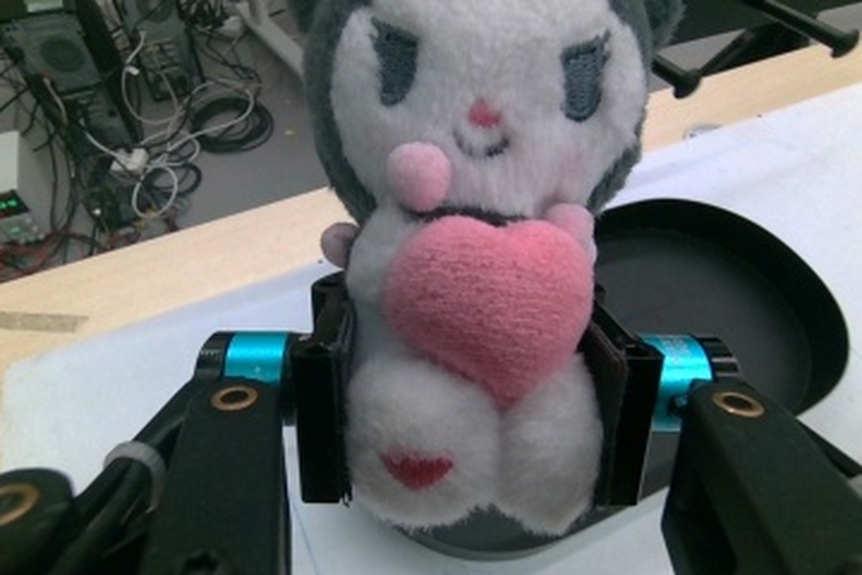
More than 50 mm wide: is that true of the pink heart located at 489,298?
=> No
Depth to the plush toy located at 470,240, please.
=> Estimated at 0.059 m.
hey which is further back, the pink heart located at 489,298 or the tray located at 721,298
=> the tray
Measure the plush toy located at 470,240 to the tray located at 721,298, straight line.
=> ~0.337 m
